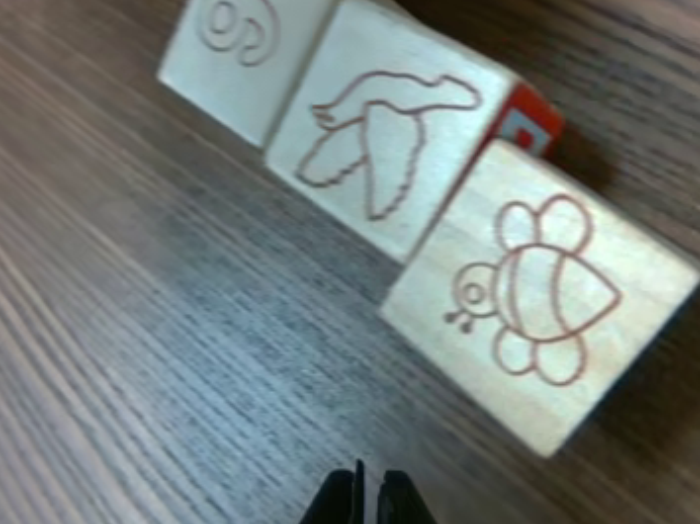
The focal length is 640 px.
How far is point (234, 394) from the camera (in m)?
0.141
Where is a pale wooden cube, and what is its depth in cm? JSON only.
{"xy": [540, 289], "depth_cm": 7.9}
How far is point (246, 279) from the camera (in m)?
0.139
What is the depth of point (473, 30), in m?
0.114
